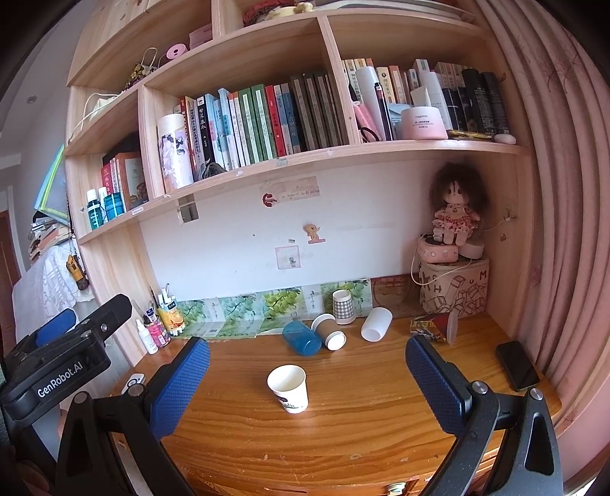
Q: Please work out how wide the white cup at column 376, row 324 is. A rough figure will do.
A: 63 millimetres.
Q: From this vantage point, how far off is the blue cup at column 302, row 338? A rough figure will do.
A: 572 millimetres.
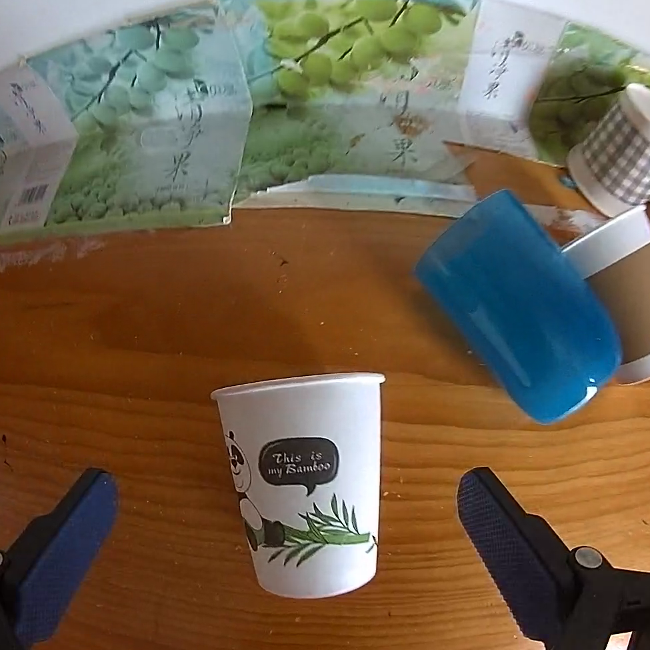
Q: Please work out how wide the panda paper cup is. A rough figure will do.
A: 55 millimetres.
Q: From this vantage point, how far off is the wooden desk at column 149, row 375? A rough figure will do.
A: 222 millimetres.
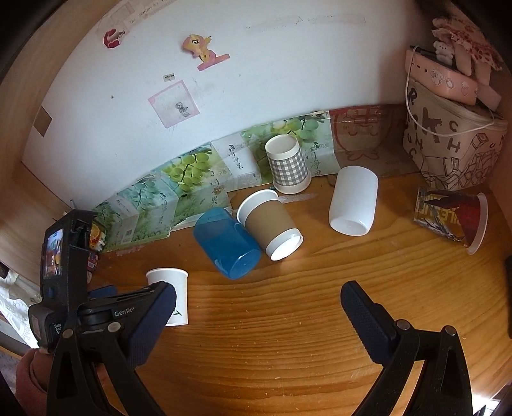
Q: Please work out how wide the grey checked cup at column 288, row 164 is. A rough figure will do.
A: 58 millimetres.
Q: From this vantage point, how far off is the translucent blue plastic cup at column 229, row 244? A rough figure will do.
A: 266 millimetres.
